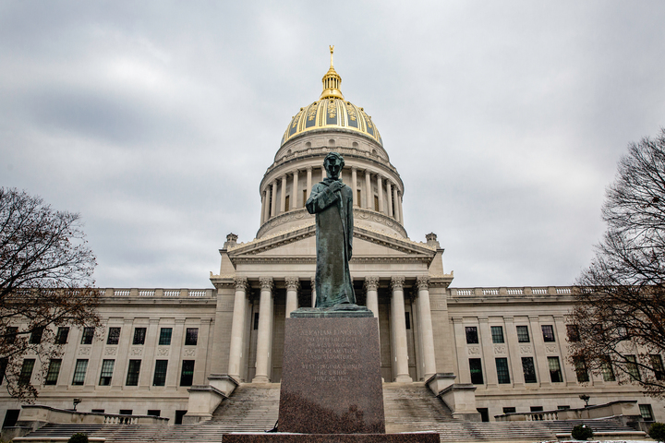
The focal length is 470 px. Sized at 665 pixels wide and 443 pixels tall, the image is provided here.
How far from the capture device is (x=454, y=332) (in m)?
45.8

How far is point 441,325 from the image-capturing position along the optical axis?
4162cm

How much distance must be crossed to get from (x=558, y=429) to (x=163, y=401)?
32667 mm

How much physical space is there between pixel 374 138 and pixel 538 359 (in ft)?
120

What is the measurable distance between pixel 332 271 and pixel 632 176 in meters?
18.0

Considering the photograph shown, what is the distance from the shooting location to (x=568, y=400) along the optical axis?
42.5 metres

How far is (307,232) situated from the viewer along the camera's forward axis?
39.7m

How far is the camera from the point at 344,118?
67375 mm

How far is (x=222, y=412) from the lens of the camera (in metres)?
27.7

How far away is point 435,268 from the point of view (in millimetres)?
48719

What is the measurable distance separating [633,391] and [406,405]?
2726cm

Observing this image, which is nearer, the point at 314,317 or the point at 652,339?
the point at 314,317

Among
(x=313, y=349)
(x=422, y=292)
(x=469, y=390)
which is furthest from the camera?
(x=422, y=292)

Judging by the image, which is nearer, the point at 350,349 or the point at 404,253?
the point at 350,349

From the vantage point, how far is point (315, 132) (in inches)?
2566

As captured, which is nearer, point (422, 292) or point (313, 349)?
point (313, 349)

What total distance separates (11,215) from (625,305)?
32.8 m

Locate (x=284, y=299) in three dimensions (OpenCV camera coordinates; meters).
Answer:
(-4.42, 7.11, 42.88)

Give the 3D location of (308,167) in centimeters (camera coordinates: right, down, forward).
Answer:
(-299, -686, 5972)

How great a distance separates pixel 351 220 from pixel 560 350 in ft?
138

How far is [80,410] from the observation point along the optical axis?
1633 inches

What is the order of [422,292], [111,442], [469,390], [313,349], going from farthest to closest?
1. [422,292]
2. [469,390]
3. [111,442]
4. [313,349]

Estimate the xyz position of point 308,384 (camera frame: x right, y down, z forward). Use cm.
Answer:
(-47, 314, 906)
